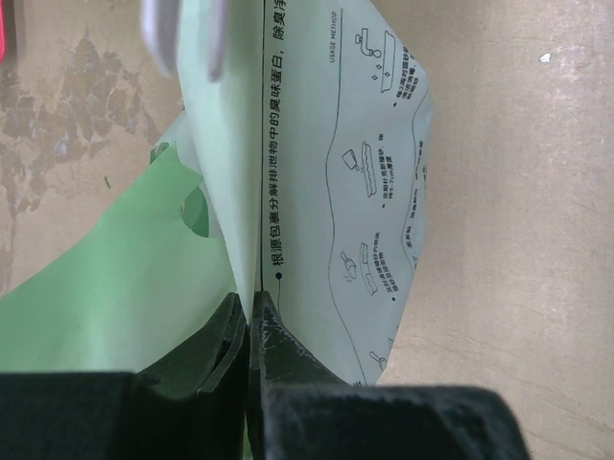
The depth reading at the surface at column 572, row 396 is 278mm.
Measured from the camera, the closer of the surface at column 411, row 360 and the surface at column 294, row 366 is the surface at column 294, row 366.
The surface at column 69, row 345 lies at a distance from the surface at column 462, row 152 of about 250mm.
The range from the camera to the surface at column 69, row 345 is 130mm.
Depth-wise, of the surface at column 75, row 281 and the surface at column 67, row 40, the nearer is the surface at column 75, row 281.
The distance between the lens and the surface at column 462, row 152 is 278mm.
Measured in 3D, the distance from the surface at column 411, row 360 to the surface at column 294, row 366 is 236mm.
